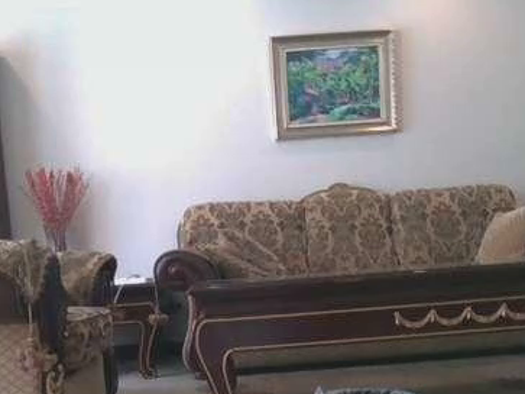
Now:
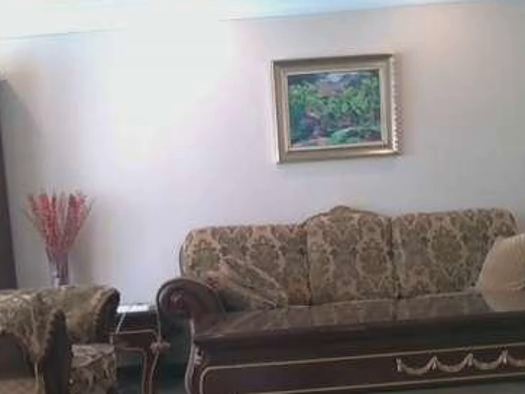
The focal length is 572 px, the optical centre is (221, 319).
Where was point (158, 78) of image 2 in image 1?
[156, 55]
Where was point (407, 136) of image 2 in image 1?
[406, 113]
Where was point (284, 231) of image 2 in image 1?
[282, 206]
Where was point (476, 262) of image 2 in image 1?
[475, 238]
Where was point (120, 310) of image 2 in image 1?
[118, 282]
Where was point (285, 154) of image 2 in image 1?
[284, 131]
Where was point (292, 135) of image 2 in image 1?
[291, 112]
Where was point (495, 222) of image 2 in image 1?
[494, 198]
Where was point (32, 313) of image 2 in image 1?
[26, 256]
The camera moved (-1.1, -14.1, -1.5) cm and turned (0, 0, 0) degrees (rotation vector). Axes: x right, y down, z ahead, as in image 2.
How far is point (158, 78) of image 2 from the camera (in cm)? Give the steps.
In image 1: (156, 55)
Lens distortion: small
With the camera's turn undone = (156, 55) rotated by (0, 0, 0) degrees = (156, 55)
Disparity in y = 55 - 78 = -23 px
Pixels from centre = 55 - 319 = -264 px
Depth = (focal length * move down - pixels from centre * move ahead) / disparity = (572 * (-14.1) - (-264) * (-1.5)) / (-23) = (-8065.2 - 396) / (-23) = -8461.2 / (-23) = 367.9 cm
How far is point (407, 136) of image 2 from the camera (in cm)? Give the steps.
In image 1: (406, 113)
Lens distortion: small
With the camera's turn undone = (406, 113) rotated by (0, 0, 0) degrees = (406, 113)
Disparity in y = 113 - 136 = -23 px
Pixels from centre = 113 - 319 = -206 px
Depth = (focal length * move down - pixels from centre * move ahead) / disparity = (572 * (-14.1) - (-206) * (-1.5)) / (-23) = (-8065.2 - 309) / (-23) = -8374.2 / (-23) = 364.1 cm
